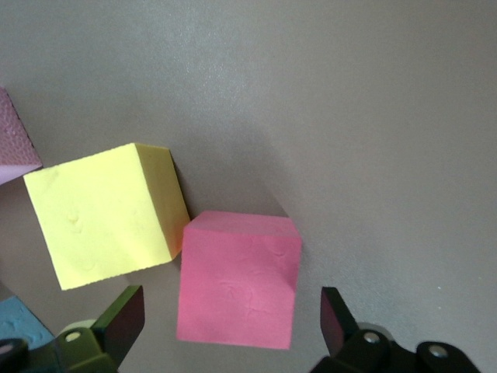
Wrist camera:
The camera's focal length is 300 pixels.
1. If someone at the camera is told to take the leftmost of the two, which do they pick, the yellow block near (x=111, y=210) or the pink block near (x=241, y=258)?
the yellow block
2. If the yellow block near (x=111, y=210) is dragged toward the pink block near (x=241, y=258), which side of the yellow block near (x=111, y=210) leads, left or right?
right
